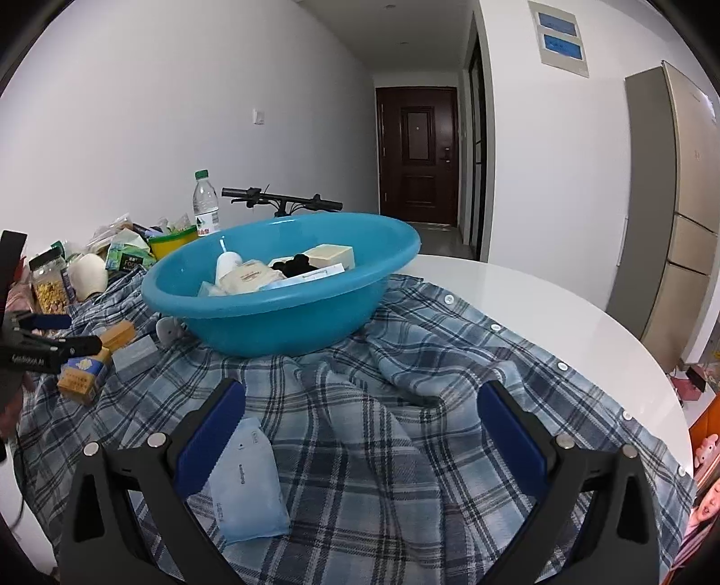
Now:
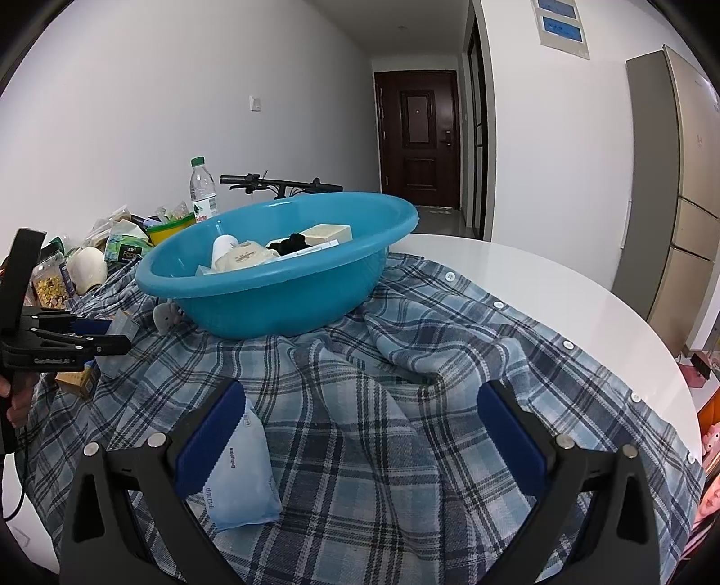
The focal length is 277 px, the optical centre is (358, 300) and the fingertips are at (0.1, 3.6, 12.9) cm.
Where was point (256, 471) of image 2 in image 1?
[265, 487]
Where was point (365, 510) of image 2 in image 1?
[370, 523]
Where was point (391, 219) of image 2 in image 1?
[393, 244]
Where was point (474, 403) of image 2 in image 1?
[473, 423]
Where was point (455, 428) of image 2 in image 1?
[454, 446]
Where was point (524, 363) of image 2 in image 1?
[520, 386]
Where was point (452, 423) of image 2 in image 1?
[451, 442]
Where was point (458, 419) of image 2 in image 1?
[457, 439]
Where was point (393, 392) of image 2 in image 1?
[397, 414]
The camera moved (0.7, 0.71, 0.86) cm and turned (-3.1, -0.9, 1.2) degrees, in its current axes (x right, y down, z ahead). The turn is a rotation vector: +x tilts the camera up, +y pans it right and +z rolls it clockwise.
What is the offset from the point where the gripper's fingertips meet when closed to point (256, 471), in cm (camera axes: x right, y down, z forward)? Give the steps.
Match in image 1: (265, 487)
Lens distortion: too large to triangulate
Depth by eye ≈ 11.5 cm
Right of the camera ≈ -5.3 cm
Down from the camera ≈ 8.8 cm
From the fingertips = (right, down, depth) − fingertips = (-5.3, 8.8, 11.5) − (0.1, 3.6, 12.9) = (-5.4, 5.2, -1.4) cm
Is that point where the fingertips would close? no
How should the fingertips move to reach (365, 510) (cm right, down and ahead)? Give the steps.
Match in image 1: (370, 523)
Lens distortion: too large to triangulate
Depth by eye ≈ 11.4 cm
Right of the camera ≈ 0.3 cm
Down from the camera ≈ 11.0 cm
From the fingertips = (right, down, depth) − fingertips = (0.3, 11.0, 11.4) − (0.1, 3.6, 12.9) = (0.2, 7.4, -1.5) cm
Is that point where the fingertips would close? no
